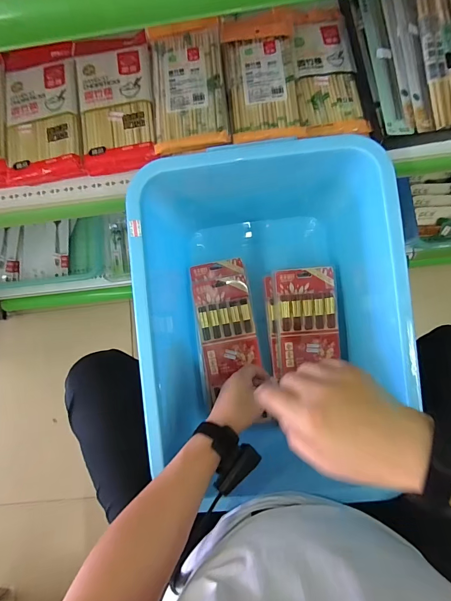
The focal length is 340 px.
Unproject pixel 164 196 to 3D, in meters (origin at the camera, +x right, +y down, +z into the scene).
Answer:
(-0.093, -0.159, 0.522)

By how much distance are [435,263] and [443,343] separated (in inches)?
29.33

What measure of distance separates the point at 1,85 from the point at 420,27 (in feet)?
2.272

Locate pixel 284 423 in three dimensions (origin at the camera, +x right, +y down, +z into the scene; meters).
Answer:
(0.054, 0.113, 0.305)

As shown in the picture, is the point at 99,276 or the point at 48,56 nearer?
the point at 48,56

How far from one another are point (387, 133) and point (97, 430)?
0.633 m

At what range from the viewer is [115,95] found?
1.834ft

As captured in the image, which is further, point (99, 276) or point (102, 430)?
point (99, 276)

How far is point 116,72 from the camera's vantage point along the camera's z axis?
567mm

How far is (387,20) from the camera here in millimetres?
547

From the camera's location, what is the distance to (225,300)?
0.676 metres

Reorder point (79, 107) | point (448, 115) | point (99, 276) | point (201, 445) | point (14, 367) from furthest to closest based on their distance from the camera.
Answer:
1. point (14, 367)
2. point (99, 276)
3. point (79, 107)
4. point (448, 115)
5. point (201, 445)

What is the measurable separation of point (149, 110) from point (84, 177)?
15.2 cm

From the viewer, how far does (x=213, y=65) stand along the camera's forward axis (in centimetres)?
54.5

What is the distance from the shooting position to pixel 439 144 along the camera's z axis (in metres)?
0.545

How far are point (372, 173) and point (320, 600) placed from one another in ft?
1.579

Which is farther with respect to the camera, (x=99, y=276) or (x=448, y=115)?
(x=99, y=276)

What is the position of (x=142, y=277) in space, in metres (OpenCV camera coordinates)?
(-0.117, -0.032, 0.481)

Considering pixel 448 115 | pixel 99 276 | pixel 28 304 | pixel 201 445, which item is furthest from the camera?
pixel 28 304

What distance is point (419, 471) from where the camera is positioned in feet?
0.801

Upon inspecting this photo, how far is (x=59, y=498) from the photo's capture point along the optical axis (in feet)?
4.093

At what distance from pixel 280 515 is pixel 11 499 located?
122.1 cm

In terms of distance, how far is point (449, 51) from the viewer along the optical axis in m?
0.515
